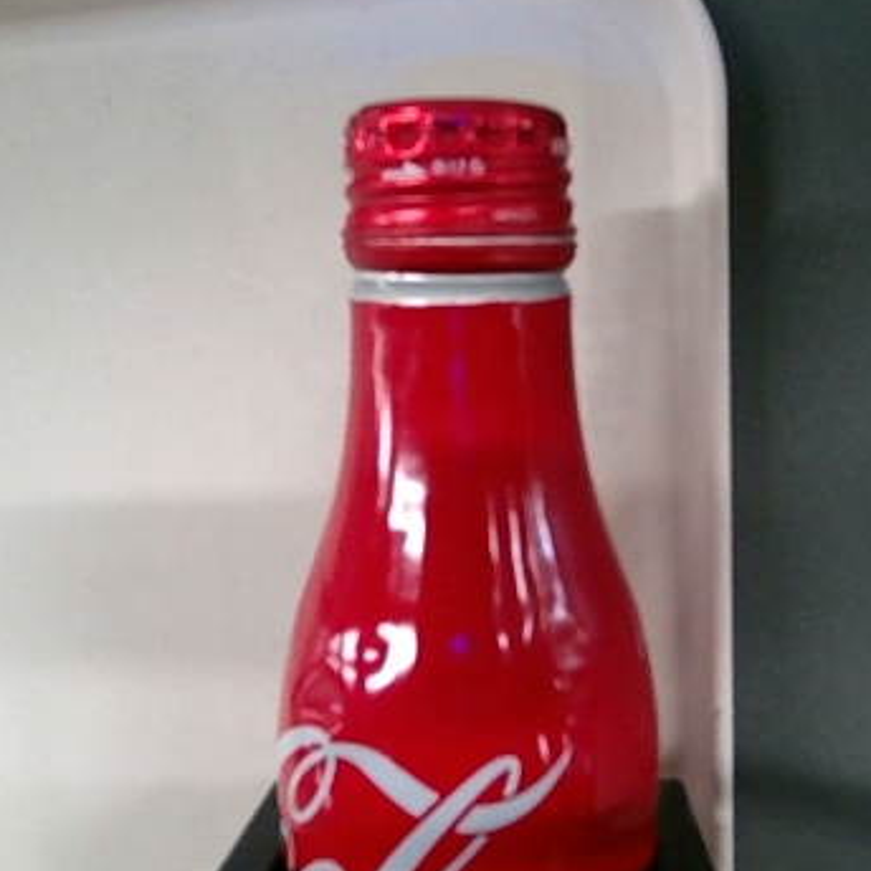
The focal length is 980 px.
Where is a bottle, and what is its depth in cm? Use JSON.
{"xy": [469, 712], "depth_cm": 10.9}
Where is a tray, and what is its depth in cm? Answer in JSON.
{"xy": [29, 274], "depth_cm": 20.6}
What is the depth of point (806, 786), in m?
0.18
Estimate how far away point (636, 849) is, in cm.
12.2
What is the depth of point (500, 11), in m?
0.18
